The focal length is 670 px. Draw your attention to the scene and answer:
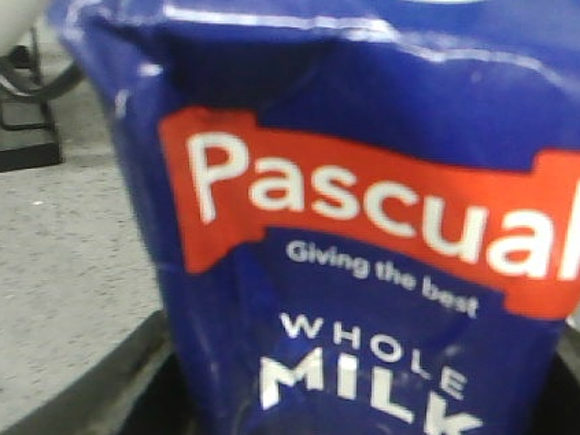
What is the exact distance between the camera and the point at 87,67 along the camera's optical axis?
0.063 meters

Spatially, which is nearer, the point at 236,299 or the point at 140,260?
the point at 236,299

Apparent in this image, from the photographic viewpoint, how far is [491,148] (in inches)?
2.38

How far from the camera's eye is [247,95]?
64mm

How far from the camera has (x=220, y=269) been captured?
80 mm

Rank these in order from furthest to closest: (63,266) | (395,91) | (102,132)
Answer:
(102,132) → (63,266) → (395,91)

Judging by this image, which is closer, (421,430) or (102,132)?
(421,430)

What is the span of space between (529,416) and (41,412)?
0.063 meters

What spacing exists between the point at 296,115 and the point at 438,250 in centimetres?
2.1

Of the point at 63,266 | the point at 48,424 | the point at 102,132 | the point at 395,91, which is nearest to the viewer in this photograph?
the point at 395,91

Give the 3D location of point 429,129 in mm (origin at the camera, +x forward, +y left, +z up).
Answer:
(61, -13, 8)

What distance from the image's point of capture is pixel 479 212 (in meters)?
0.065

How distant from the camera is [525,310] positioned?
0.073 metres

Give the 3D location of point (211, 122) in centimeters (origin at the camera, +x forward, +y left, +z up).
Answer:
(6.7, 0.8, 0.9)

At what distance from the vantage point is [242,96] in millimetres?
64

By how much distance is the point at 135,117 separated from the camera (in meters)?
0.065

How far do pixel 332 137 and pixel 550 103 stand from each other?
0.020 m

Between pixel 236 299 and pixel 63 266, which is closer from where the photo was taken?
pixel 236 299

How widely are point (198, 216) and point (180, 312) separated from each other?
1.6 cm

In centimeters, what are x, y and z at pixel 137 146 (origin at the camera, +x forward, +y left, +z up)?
(6.8, 1.5, 0.7)

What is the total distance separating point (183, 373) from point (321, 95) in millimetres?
51

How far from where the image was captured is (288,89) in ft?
0.206
